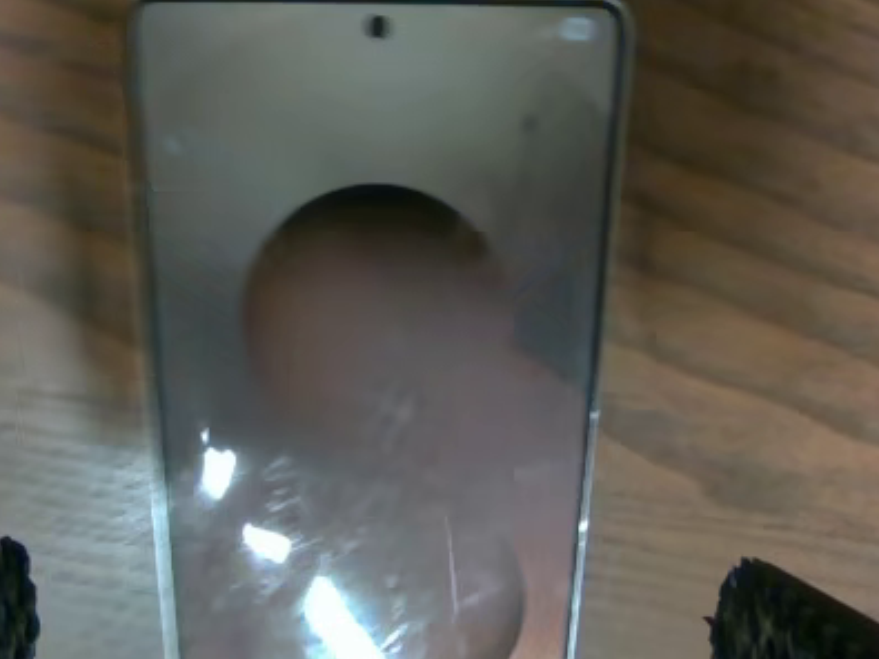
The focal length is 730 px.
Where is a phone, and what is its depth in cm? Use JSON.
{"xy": [379, 128], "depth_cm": 11.1}
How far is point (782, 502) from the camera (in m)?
0.144
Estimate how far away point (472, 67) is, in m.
0.110
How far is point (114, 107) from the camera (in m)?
0.116
